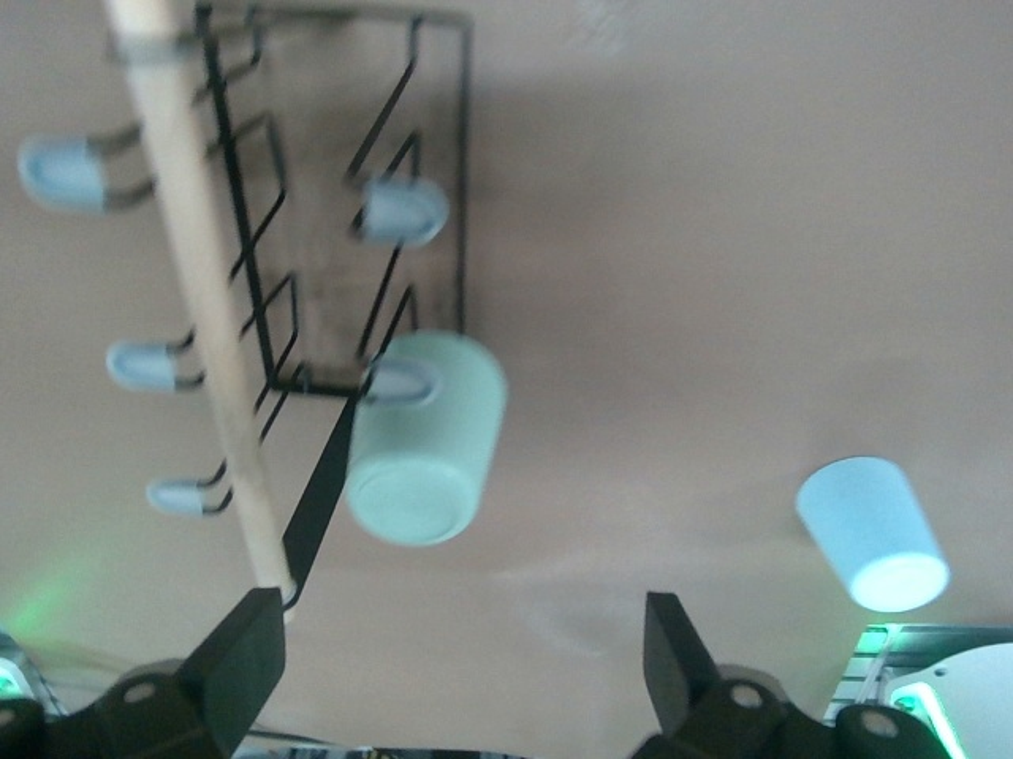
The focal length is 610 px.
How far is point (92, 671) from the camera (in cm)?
64.8
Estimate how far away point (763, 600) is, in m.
0.52
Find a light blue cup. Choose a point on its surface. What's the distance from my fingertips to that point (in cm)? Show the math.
Where the fingertips would meet: pixel (470, 604), depth ≈ 16.4 cm
Light blue cup: pixel (423, 443), depth ≈ 26.7 cm
Ahead = object depth − fingertip depth = 26.7 − 16.4 = 10.3 cm
Right of the fingertips ≈ -2.7 cm
Down from the fingertips ≈ -3.3 cm
Total distance = √(ahead² + right² + down²) = √(10.3² + (-2.7)² + (-3.3)²) = 11.1 cm
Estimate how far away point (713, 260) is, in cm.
35.5
